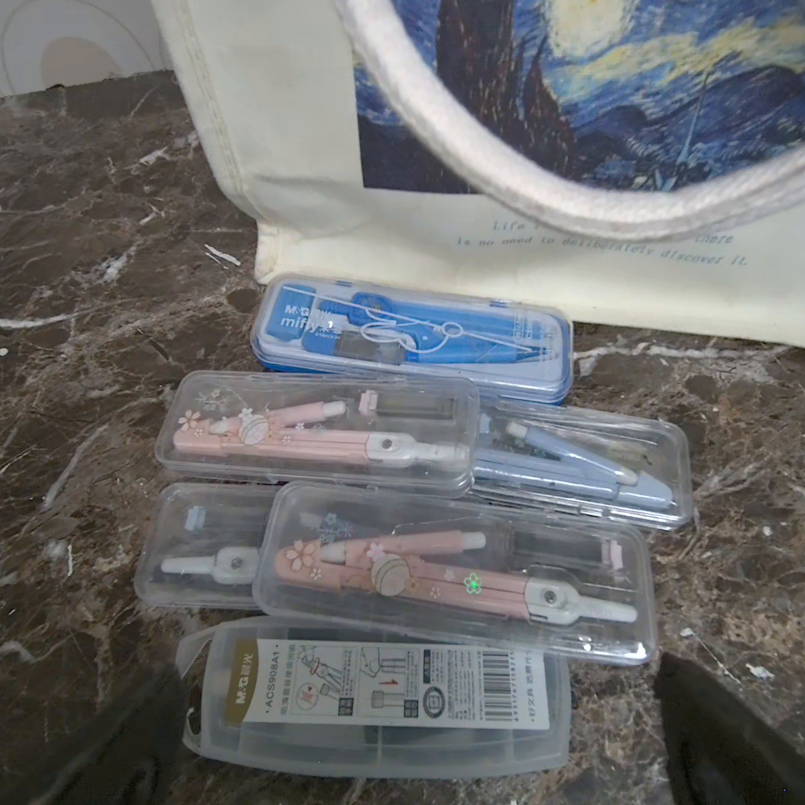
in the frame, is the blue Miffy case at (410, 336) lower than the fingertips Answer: No.
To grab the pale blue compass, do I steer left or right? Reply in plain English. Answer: Right, judging by the image.
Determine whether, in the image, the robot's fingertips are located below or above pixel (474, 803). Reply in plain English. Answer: In the image, the robot's fingertips are above pixel (474, 803).
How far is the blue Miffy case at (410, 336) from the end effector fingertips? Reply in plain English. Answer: That's about 16.7 cm.
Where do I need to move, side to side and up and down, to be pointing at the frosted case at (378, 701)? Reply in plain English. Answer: Correction is 1.4 cm to the left and 6.5 cm down.
